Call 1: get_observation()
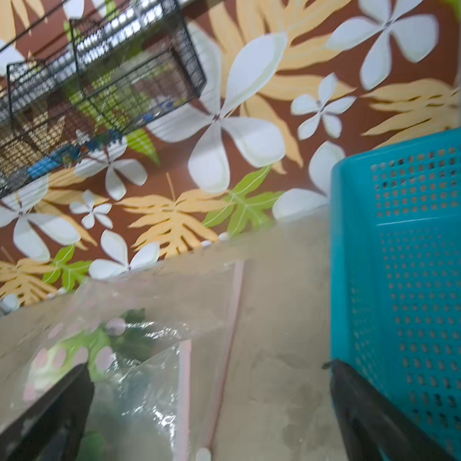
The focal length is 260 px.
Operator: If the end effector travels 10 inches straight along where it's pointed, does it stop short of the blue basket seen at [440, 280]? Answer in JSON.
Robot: {"value": false}
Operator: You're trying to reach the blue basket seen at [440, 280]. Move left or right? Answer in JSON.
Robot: {"value": "right"}
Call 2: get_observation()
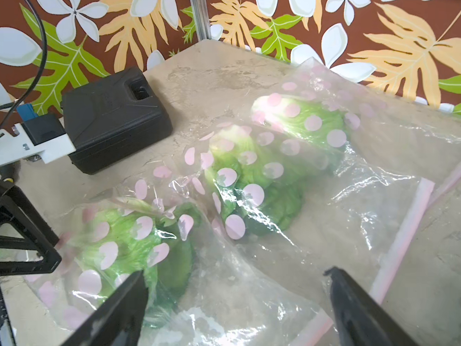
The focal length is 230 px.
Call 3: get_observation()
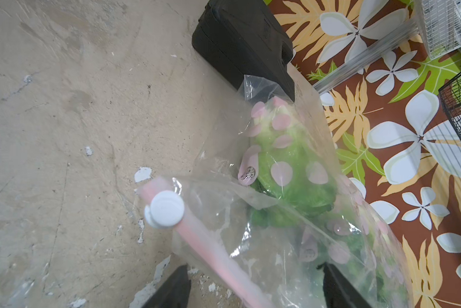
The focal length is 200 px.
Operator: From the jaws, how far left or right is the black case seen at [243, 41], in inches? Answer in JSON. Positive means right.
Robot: {"right_in": -0.8}
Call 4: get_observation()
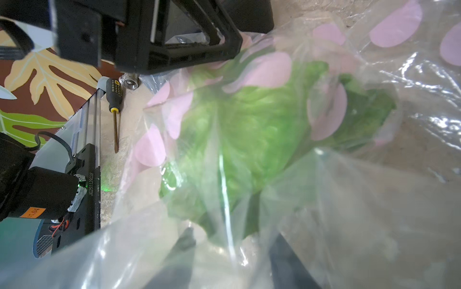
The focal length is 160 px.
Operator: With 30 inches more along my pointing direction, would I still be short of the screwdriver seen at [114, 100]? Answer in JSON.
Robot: {"value": false}
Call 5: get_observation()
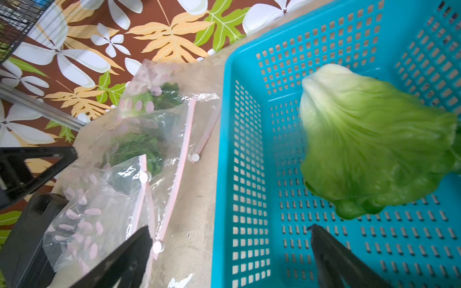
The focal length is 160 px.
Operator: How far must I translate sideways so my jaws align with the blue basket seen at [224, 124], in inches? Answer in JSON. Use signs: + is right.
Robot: {"right_in": -0.3}
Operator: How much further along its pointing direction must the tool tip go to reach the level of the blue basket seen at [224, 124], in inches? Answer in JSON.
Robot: {"value_in": 5.4}
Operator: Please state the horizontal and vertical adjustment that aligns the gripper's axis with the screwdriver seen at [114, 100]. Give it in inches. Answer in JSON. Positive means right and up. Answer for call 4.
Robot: {"right_in": -9.6, "up_in": 0.6}
